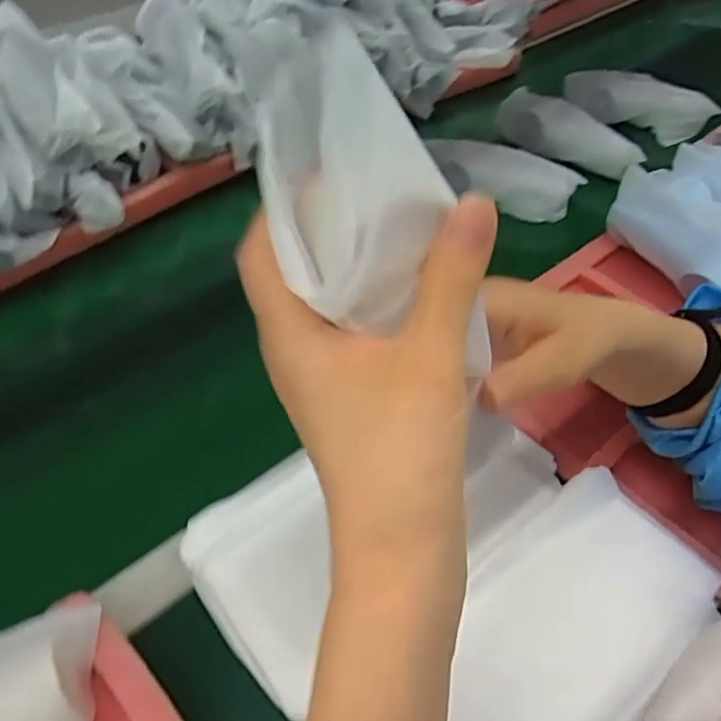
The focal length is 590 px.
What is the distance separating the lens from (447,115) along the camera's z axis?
2.878 ft

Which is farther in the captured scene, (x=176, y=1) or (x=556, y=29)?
(x=556, y=29)

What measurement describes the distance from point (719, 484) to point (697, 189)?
35.9cm

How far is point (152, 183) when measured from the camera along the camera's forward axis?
694 mm

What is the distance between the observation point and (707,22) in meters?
1.36

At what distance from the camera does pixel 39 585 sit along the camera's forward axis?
481 millimetres

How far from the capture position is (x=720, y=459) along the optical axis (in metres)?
0.37

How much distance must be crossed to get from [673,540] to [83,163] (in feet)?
2.27

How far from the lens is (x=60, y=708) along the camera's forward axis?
31.3 cm

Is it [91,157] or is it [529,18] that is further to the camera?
[529,18]

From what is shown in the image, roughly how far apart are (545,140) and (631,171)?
0.500 ft

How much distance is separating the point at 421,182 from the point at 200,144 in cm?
60.8

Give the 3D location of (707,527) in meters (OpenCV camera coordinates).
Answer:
(0.250, 0.120, 0.406)

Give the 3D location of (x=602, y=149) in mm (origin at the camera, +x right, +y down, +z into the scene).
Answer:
(301, -261, 716)

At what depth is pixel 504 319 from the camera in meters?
0.27

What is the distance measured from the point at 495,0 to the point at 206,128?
2.066ft

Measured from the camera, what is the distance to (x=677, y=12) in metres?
1.29

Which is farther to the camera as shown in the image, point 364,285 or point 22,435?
point 22,435

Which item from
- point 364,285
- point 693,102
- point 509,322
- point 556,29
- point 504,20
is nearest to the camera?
point 364,285

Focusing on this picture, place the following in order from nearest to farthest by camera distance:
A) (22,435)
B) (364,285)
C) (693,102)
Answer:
(364,285), (22,435), (693,102)

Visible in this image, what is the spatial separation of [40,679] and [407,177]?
32.2 cm

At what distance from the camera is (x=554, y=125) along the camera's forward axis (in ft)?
2.44

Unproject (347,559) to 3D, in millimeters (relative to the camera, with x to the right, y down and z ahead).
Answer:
(-4, 62, 182)
